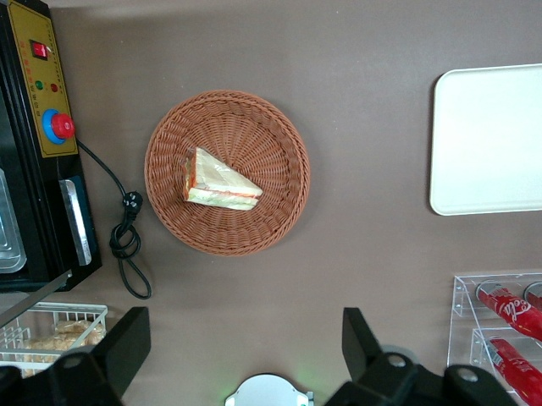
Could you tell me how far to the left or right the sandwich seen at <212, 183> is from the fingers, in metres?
0.082 metres left.
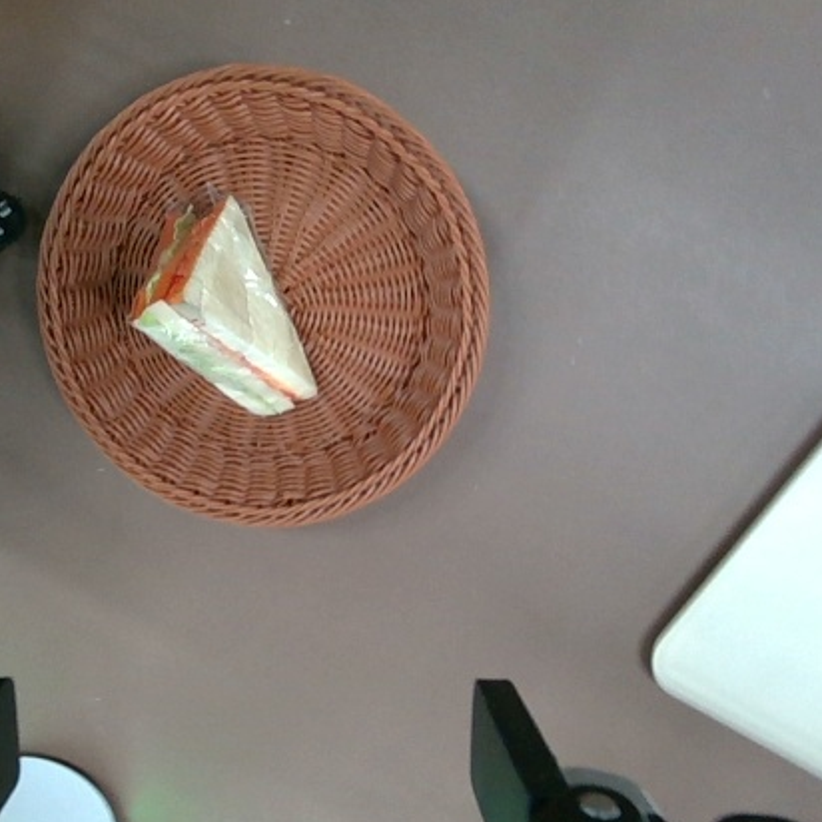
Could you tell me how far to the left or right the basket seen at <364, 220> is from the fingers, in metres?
0.051 metres right.
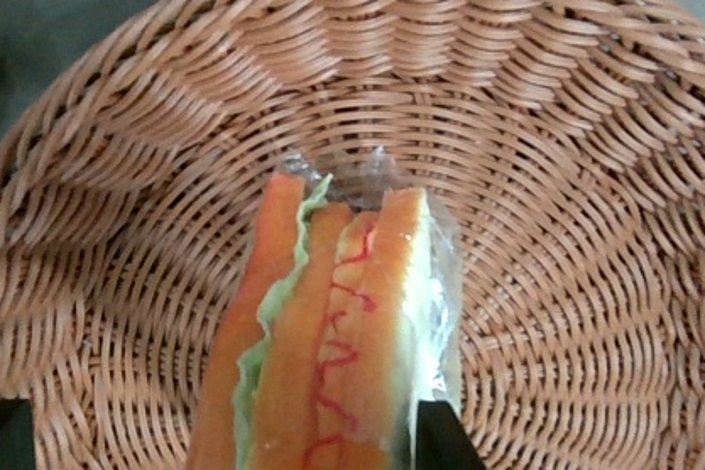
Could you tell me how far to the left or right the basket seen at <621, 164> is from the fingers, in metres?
0.130 metres right.
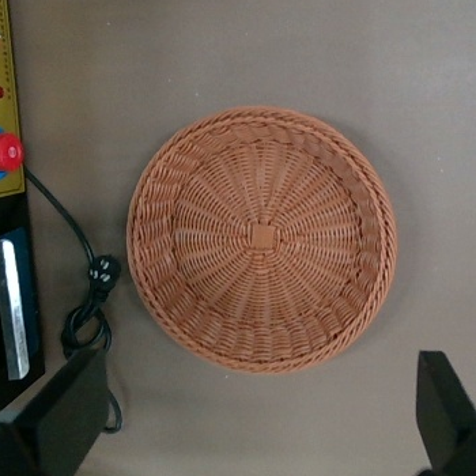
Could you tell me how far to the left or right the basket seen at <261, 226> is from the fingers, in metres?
0.035 metres left.
